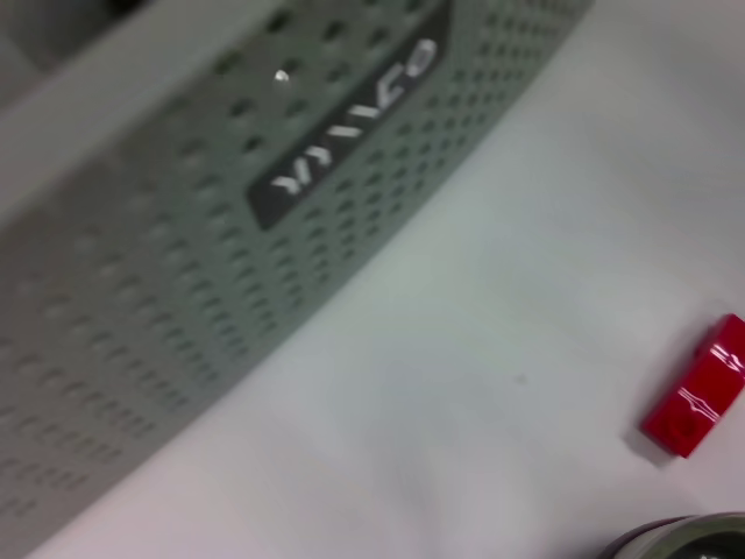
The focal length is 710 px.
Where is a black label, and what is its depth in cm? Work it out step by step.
Location: (350, 122)
Edge pixels: (255, 213), (449, 28)
Size in the image = sqrt((449 - 255)^2 + (213 - 28)^2) = 268 px
True size ≈ 5.7 cm
Distance from the camera = focal length * true size / size in the image = 710 * 5.7 / 268 = 15.1 cm
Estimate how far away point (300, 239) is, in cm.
16.6
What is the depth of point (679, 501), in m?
0.222
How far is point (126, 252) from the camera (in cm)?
11.3
